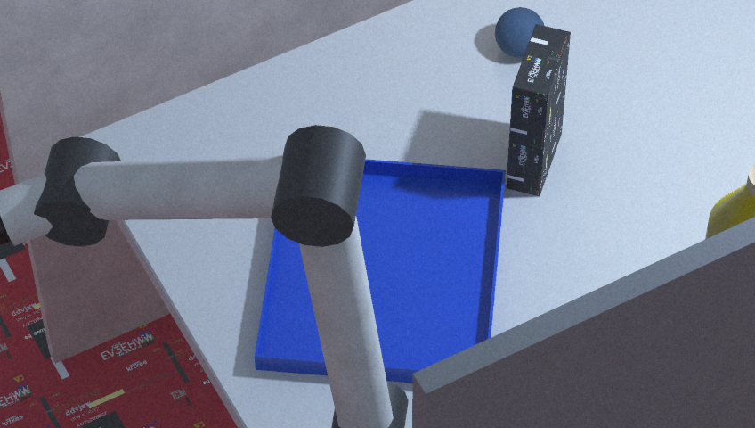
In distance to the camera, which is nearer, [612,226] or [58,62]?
[612,226]

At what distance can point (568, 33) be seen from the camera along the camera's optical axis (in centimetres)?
255.3

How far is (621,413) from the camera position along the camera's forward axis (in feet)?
6.465

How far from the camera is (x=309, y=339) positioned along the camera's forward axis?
253.0cm

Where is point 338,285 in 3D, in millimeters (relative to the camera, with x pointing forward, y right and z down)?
(2058, -33, 60)

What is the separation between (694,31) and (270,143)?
503 millimetres

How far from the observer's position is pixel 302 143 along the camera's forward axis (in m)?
1.981

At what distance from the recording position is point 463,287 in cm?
256.8

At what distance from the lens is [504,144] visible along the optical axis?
2.685 metres

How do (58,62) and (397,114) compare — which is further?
(58,62)

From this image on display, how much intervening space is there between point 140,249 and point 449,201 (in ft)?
1.099

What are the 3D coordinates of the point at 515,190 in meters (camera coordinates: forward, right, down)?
(2.646, 0.149, -0.025)

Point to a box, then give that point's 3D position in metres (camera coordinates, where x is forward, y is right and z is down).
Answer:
(537, 109), at (2.526, 0.165, -0.108)

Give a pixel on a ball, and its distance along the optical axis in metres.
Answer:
(515, 30), 2.716 metres

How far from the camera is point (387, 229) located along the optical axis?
102.89 inches

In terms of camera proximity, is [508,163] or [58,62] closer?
[508,163]

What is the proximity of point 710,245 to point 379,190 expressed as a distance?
0.821m

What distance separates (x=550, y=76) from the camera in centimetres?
251.9

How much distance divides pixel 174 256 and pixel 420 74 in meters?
0.363
